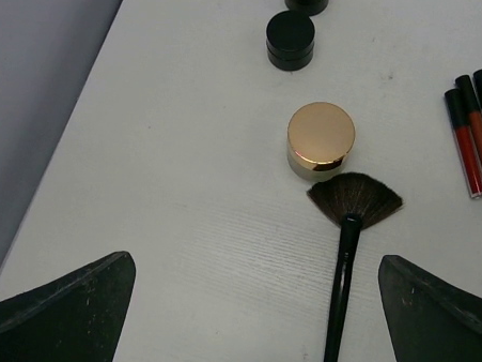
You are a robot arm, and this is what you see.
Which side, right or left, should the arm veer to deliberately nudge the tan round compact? Right
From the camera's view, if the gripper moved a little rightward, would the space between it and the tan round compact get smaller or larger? Smaller
